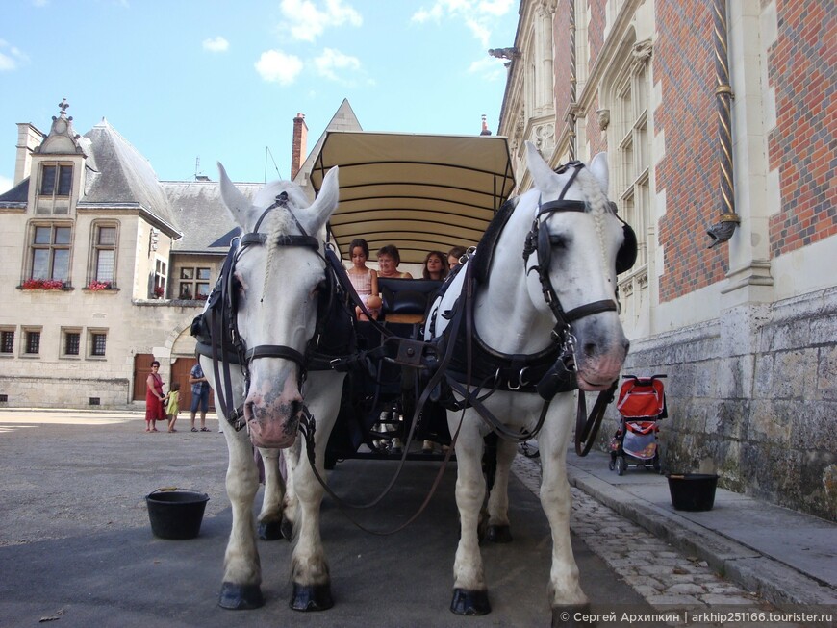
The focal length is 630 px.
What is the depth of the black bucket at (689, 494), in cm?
483.2
